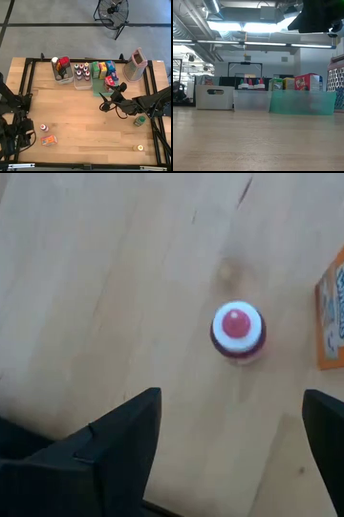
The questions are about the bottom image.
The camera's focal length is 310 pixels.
Not the length, the width: how wide is the red cap near column 235, row 330 in inches?
0.6 inches
what depth is the red cap near column 235, row 330 at
A: 3.7 inches B: 6.6 inches
B: 6.6 inches
